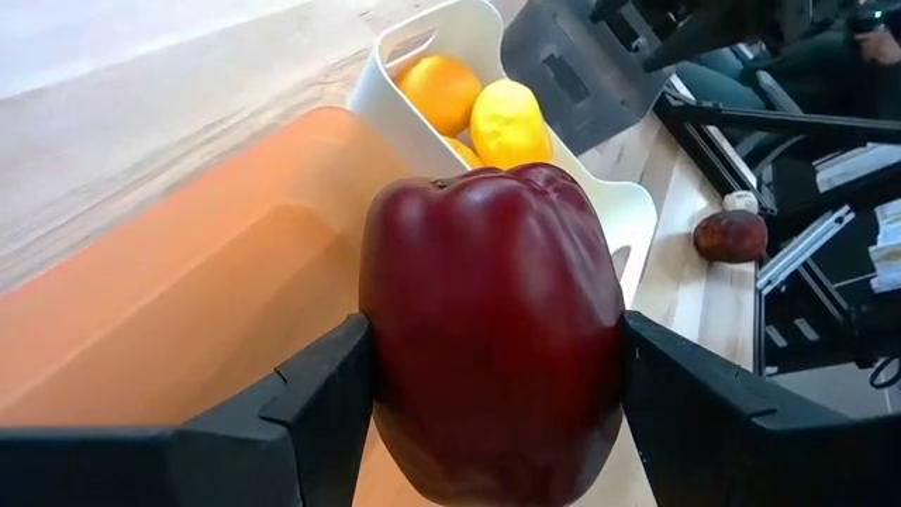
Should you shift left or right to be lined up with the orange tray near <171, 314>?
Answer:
Left.
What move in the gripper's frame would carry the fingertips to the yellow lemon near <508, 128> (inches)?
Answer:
0.9 in to the right, 1.4 in up and 7.1 in forward.
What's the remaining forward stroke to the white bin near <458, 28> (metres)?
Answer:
0.231 m.
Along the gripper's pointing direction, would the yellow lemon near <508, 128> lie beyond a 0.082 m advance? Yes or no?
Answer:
Yes.
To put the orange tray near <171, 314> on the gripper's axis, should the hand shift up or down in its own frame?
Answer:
Down.
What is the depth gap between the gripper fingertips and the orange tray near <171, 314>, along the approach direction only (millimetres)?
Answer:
79 mm.
